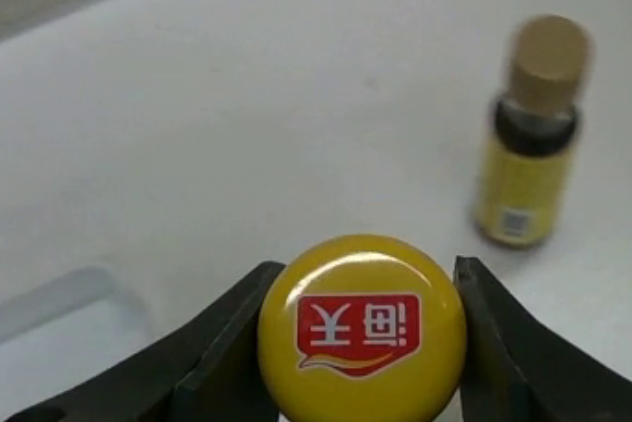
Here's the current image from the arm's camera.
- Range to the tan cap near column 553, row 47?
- The camera is 252 mm from the tan cap near column 553, row 47.
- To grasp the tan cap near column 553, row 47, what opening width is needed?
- Best guess: 25 mm.
